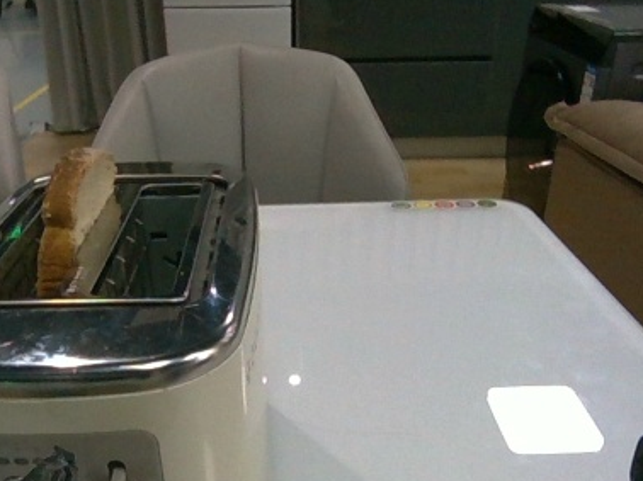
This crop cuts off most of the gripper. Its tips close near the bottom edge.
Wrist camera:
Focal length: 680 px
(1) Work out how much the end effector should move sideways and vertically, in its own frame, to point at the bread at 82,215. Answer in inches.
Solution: left by 4.0 inches; down by 2.3 inches
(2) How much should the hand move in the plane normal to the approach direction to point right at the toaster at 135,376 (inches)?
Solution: left by 2.3 inches; down by 3.1 inches
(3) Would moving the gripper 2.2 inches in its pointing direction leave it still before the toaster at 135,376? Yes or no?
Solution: yes
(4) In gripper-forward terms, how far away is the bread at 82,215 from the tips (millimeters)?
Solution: approx. 237 millimeters
